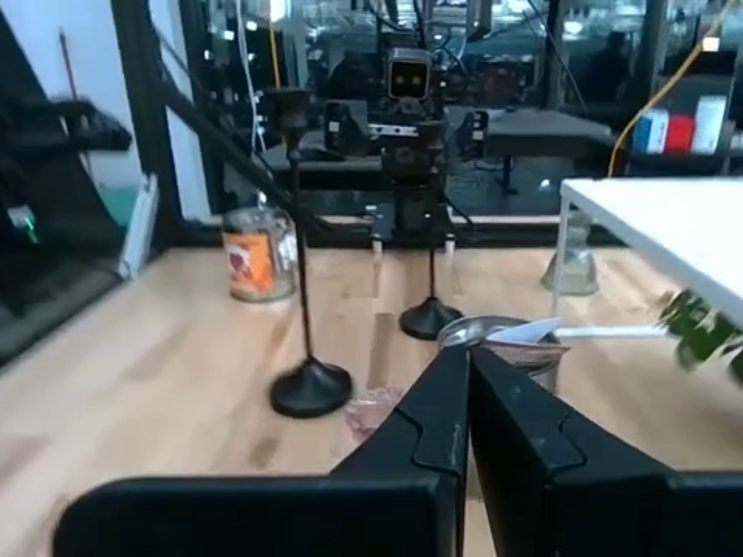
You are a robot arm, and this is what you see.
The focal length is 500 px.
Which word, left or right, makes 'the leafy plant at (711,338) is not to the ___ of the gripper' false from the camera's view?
right
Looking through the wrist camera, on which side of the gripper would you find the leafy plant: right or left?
right
